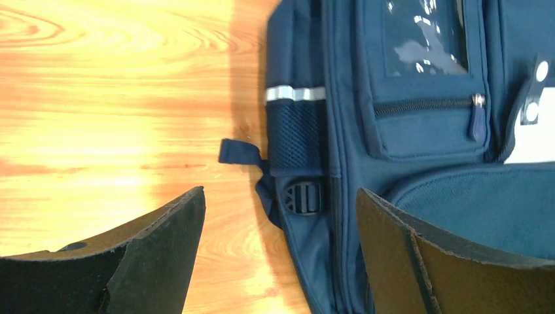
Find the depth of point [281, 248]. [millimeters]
304 mm

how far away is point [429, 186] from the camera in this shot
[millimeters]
212 mm

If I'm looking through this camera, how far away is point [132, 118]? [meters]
0.260 m

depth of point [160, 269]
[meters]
0.092 m

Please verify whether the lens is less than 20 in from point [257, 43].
yes

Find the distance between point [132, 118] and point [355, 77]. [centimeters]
20.1 cm

